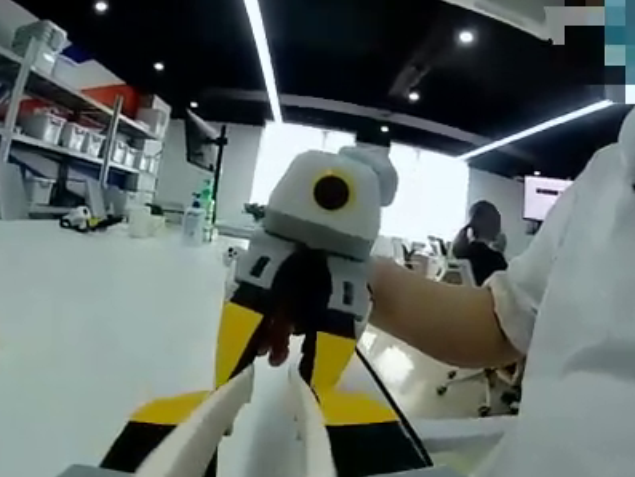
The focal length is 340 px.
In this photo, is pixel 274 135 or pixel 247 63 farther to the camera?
pixel 274 135

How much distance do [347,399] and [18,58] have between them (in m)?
2.719

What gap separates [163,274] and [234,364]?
0.561 metres

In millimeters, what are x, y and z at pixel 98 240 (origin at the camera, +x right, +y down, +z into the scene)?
(-651, 6, 859)

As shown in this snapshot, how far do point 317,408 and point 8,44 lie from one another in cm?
347.4

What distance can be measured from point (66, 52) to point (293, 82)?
3.063 m

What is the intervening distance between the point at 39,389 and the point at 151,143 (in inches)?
190.51

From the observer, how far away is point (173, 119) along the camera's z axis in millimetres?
5116

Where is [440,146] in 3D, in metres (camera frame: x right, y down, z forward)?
(2.280, -1.642, 5.713)

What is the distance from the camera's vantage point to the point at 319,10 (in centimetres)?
275.2

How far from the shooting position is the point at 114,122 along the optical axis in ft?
9.596

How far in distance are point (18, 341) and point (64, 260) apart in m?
0.416

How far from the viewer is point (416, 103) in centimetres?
453.0

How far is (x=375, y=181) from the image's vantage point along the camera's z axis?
0.221 m

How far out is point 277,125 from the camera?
5.666 m

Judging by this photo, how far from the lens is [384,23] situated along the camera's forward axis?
280.3 centimetres

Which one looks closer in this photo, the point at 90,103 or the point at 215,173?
the point at 215,173

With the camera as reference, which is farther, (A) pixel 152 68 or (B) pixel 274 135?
(B) pixel 274 135

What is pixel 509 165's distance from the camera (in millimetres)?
5632

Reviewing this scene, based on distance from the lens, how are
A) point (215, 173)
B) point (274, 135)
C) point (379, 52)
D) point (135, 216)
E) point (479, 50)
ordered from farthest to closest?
point (274, 135) > point (379, 52) > point (479, 50) > point (215, 173) > point (135, 216)

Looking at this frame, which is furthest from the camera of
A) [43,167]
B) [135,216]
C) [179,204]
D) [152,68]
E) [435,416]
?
[179,204]

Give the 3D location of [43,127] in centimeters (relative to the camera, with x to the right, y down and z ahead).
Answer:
(-218.0, -94.2, 197.1)

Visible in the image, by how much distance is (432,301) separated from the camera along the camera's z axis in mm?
334
